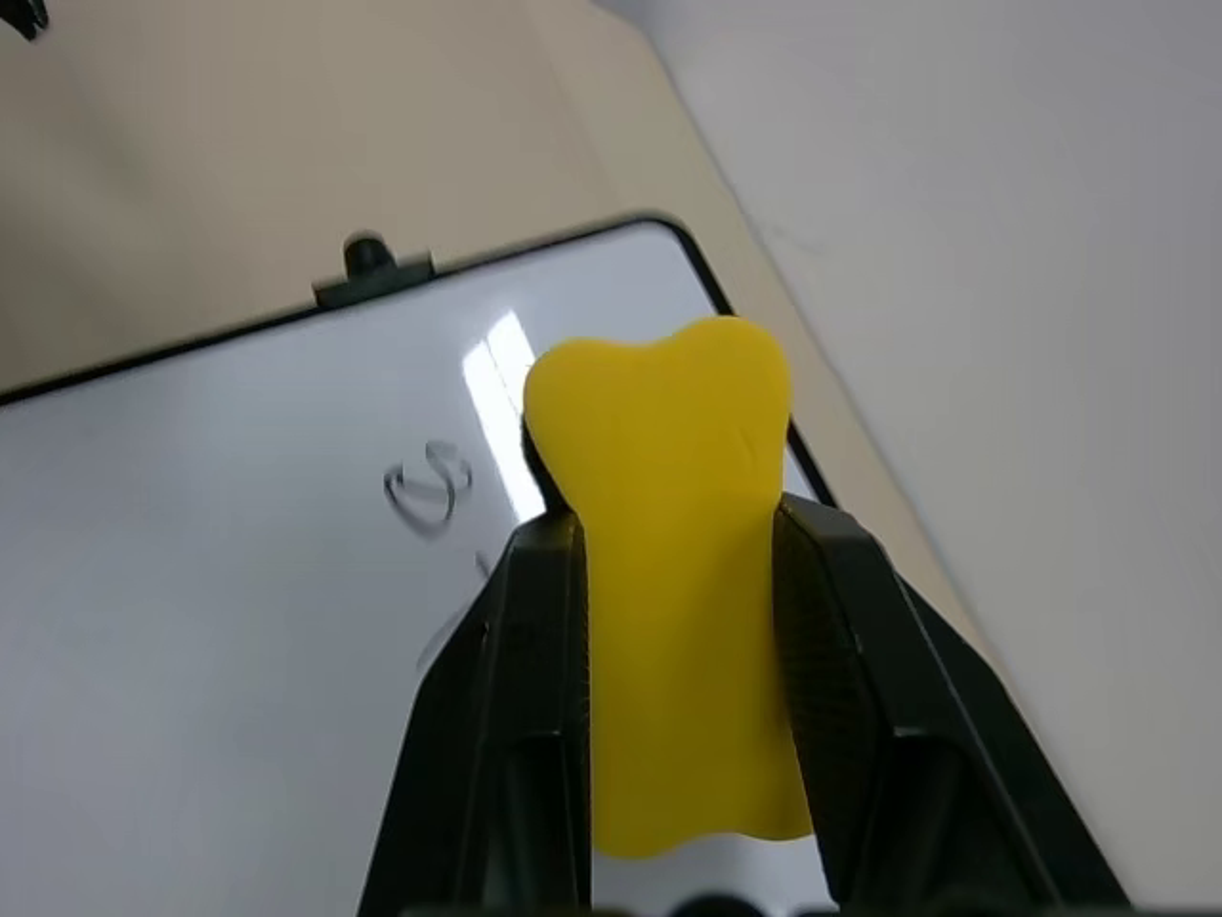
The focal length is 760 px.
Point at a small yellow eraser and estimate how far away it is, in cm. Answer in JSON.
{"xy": [659, 438], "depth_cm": 9.7}
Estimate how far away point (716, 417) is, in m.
0.098
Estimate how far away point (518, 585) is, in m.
0.078
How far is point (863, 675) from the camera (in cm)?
6.5
